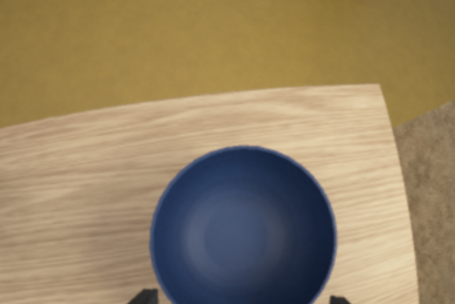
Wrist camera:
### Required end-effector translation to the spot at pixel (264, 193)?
17 millimeters right, then 18 millimeters up, then 179 millimeters forward

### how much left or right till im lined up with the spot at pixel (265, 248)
19 millimeters right

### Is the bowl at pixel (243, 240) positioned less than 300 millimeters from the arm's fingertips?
Yes

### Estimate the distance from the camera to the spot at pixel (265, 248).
Approx. 315 millimeters

